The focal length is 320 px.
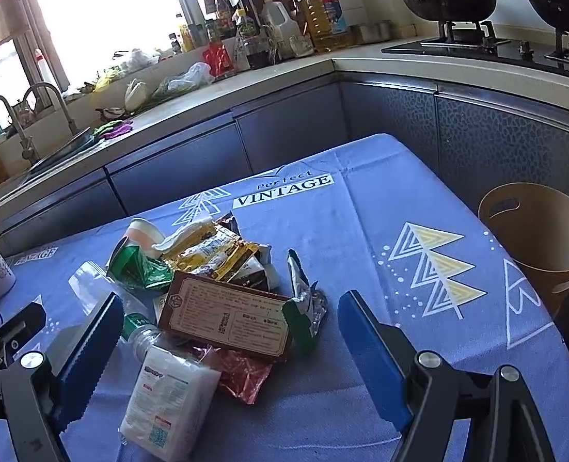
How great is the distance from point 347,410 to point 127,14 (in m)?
1.55

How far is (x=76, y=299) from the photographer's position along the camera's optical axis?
42.0 centimetres

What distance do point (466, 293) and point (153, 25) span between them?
4.808 ft

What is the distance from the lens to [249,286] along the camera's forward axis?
31.3 cm

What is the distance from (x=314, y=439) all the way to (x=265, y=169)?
2.675 feet

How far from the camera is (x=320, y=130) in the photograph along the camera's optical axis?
0.98 metres

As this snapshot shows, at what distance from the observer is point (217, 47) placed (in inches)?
43.81

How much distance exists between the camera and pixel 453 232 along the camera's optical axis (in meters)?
0.34

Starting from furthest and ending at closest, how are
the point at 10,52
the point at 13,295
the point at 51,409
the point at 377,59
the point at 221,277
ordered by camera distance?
1. the point at 10,52
2. the point at 377,59
3. the point at 13,295
4. the point at 221,277
5. the point at 51,409

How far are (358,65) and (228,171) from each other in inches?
19.36

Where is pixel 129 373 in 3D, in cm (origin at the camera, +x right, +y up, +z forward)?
(-16.5, -16.3, 29.7)

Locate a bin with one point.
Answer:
(543, 247)

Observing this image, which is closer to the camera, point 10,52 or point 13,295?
point 13,295

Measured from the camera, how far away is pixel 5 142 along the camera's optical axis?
2.950 ft

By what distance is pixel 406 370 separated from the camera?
0.266 feet

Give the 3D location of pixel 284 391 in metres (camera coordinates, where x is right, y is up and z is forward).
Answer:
(0.005, -0.143, 0.259)

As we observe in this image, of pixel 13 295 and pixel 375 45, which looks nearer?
pixel 13 295

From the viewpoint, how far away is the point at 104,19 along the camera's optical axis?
1004mm
